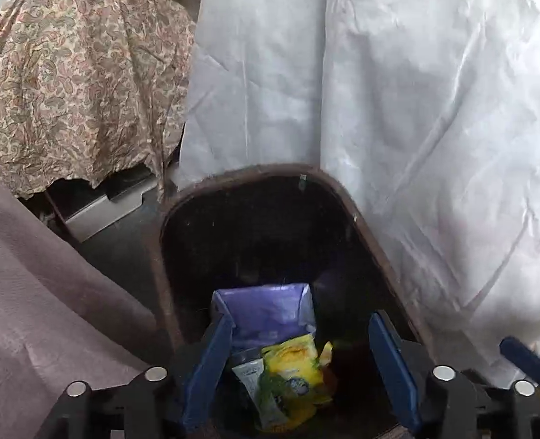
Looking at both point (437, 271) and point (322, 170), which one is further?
point (322, 170)

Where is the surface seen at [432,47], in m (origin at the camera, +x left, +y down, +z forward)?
(-0.130, -0.148, 0.184)

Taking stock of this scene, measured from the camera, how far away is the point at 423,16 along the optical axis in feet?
0.59

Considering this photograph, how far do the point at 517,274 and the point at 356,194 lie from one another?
200 millimetres

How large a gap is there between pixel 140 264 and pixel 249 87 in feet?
2.16

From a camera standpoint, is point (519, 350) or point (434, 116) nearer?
point (519, 350)

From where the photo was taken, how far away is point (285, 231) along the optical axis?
15.68 inches

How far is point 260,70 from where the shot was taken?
0.36 m

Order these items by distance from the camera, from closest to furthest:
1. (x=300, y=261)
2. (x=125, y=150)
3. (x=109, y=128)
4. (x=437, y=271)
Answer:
1. (x=437, y=271)
2. (x=300, y=261)
3. (x=109, y=128)
4. (x=125, y=150)

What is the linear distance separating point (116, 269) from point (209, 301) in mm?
544

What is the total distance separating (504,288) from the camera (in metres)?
0.19

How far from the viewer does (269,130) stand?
41.8cm

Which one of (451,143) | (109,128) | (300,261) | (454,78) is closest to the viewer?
(454,78)

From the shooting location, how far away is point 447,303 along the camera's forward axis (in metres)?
0.25

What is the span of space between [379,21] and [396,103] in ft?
0.27

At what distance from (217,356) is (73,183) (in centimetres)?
88.3

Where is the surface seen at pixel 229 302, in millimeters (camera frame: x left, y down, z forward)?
(63, 125, 430)

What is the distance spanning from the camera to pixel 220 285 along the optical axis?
456 millimetres

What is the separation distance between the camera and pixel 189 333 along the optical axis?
22.4 centimetres

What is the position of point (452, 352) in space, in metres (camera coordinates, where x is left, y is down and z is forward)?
(-0.206, 0.151, 0.259)

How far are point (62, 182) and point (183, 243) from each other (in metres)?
0.67

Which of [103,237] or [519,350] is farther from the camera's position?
[103,237]

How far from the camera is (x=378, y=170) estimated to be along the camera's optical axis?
29.1 cm
